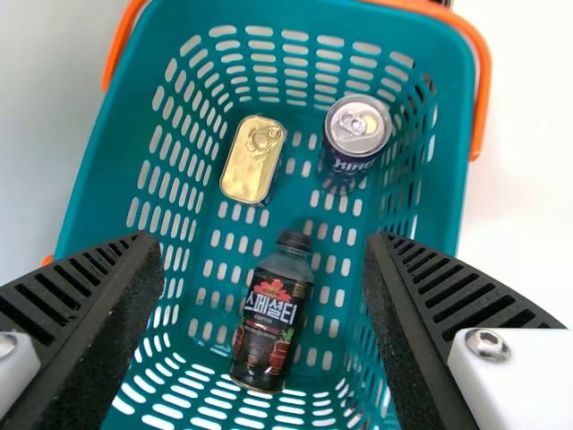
Prompt: I'm curious how wide the flat gold tin is. A rough figure will do. Say it as you would aloud.
Response: Six centimetres.

Prompt: From where this photo was taken, how far away is the basket? A rough figure will do. Say it as you would aloud.
Response: Thirty-one centimetres.

Prompt: The flat gold tin or the upright drink can, which one's closer?
Response: The upright drink can.

Prompt: How long is the flat gold tin, as best you can tell? A rough figure will do. Say it as you would aloud.
Response: Ten centimetres.

